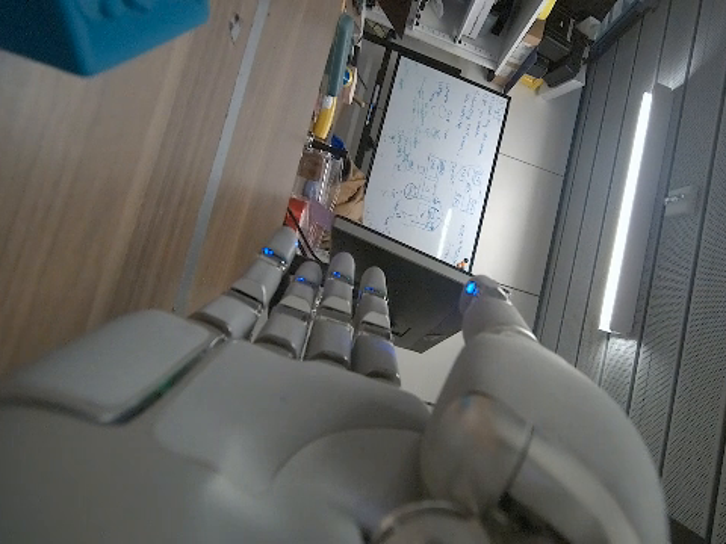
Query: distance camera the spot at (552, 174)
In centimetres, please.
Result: 234.2 centimetres
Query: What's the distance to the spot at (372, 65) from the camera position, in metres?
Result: 2.109 metres
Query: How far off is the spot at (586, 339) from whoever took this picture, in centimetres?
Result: 181.3 centimetres
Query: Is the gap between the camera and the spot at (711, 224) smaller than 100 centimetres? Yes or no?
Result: No
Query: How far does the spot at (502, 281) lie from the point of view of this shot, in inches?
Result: 91.3 inches
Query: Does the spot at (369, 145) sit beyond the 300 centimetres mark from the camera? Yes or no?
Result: No
